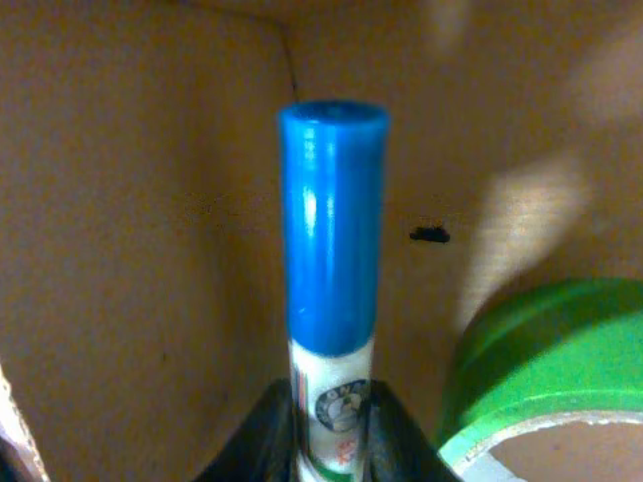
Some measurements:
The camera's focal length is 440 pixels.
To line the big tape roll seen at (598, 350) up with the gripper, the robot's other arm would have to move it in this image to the left.
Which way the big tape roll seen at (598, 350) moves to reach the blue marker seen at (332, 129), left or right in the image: left.
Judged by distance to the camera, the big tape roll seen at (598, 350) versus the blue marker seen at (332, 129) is farther.
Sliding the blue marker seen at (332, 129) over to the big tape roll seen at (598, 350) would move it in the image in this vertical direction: down.
